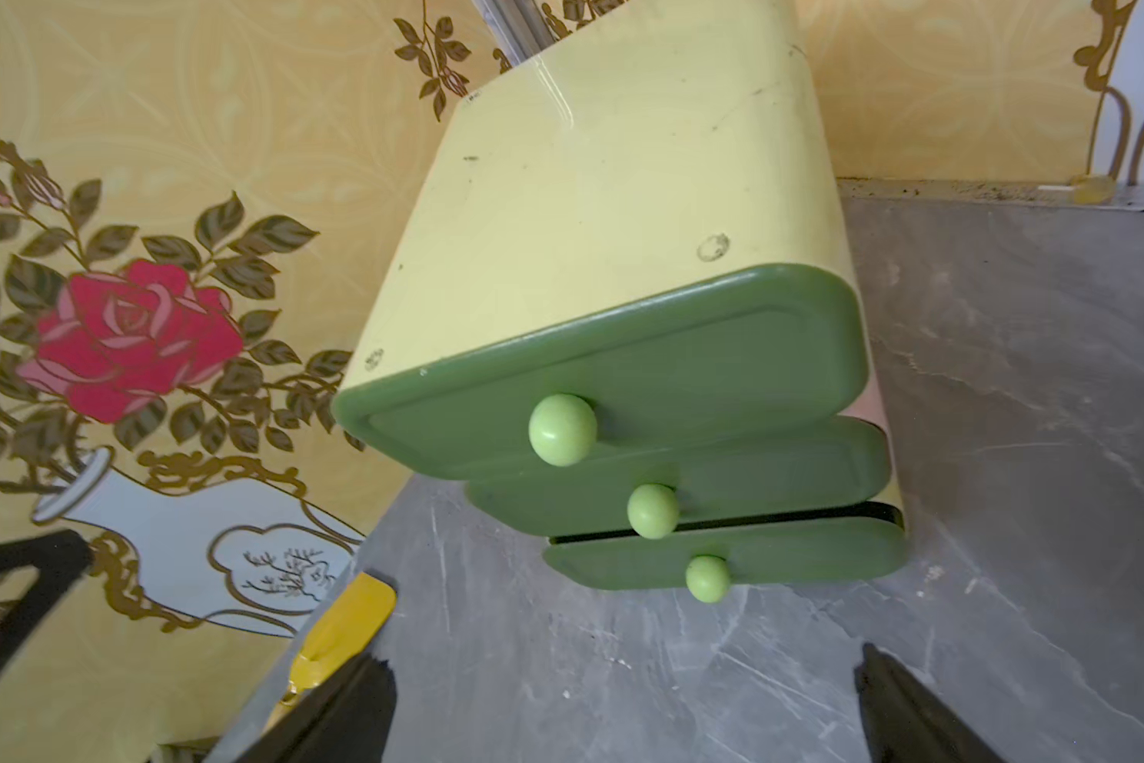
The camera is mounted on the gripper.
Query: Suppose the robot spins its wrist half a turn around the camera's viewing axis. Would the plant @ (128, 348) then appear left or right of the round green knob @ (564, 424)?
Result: Right.
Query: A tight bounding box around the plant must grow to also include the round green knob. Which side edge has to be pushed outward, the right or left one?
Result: Right.
